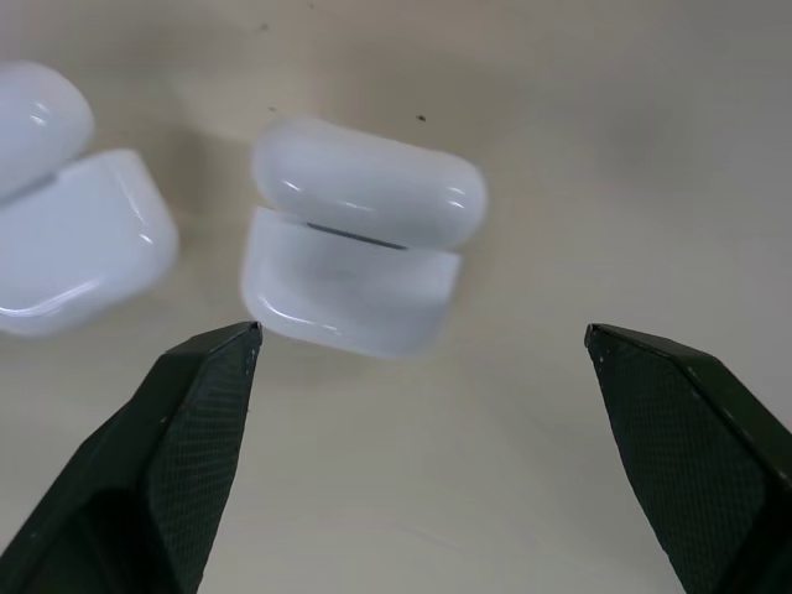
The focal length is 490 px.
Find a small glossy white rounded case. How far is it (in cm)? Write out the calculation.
Position in the image: (350, 269)
Edges: (326, 344), (380, 139)
Size in the image = √((380 - 326)² + (344 - 139)²) = 212 px
Real size ≈ 4.7 cm
Depth = focal length · real size / size in the image = 490 · 4.7 / 212 = 10.9 cm
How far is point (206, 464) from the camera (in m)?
0.071
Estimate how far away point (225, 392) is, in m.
0.080
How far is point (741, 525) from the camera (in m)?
0.060
